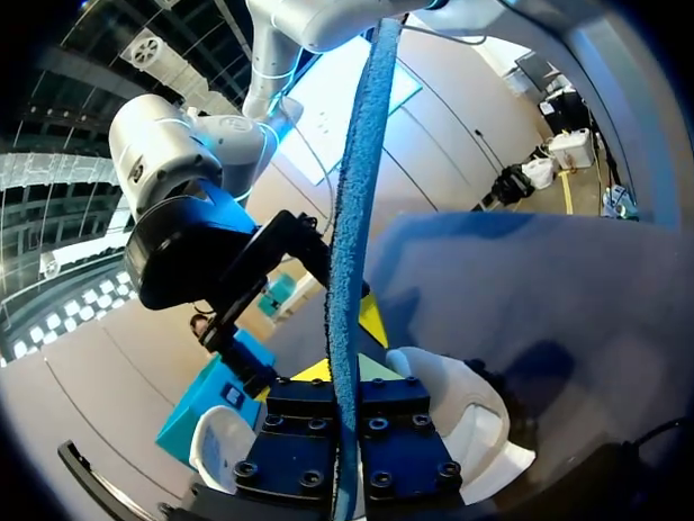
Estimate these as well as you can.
Depth comparison of pixel x=466, y=177 and pixel x=152, y=194: the farther is pixel x=466, y=177.
Measured from the camera, pixel x=312, y=299 is 91.8 cm away.
For pixel x=302, y=346 versus pixel x=239, y=429, the deeper object is pixel x=302, y=346.
The distance separating pixel x=152, y=194 and pixel x=302, y=346 is roughly 53.6 cm.
Pixel x=441, y=169 has a depth from the camera of 194.4 cm.
